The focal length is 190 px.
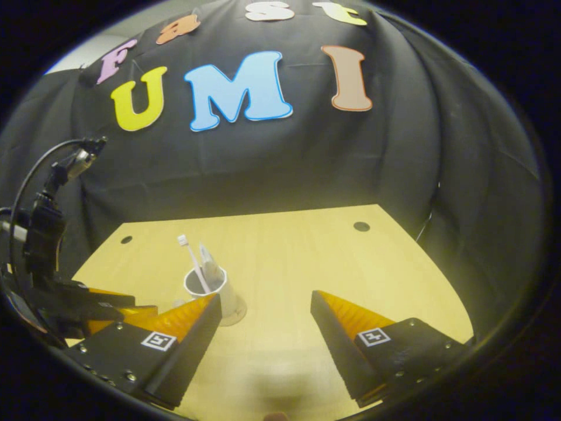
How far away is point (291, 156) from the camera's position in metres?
0.571

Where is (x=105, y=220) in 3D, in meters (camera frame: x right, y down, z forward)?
(-0.954, 0.055, 0.694)

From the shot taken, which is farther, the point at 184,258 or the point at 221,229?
the point at 221,229

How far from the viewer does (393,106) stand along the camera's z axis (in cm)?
45.5

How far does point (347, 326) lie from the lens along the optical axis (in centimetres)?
8.7

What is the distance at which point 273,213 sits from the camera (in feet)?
2.204

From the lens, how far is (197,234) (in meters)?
0.561

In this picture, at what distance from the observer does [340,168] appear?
58.2 cm

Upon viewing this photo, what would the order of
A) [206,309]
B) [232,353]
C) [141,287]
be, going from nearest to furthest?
[206,309] → [232,353] → [141,287]

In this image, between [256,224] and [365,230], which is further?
[256,224]

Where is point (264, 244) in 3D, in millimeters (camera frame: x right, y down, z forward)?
(-42, 103, 498)

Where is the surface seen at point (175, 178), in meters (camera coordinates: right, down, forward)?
(-0.400, -0.142, 0.628)

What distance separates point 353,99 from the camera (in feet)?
1.519

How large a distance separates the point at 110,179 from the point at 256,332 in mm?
925

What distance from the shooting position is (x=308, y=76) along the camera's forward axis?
441 millimetres

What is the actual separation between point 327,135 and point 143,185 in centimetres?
73.9

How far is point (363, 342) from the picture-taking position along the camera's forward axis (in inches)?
2.46

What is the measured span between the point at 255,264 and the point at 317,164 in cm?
39.1

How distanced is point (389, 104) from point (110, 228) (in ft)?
4.671

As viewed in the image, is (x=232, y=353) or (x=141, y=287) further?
(x=141, y=287)

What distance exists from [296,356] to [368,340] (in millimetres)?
228

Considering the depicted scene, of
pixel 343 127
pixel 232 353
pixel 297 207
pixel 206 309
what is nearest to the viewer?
pixel 206 309

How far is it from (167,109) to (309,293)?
2.594ft
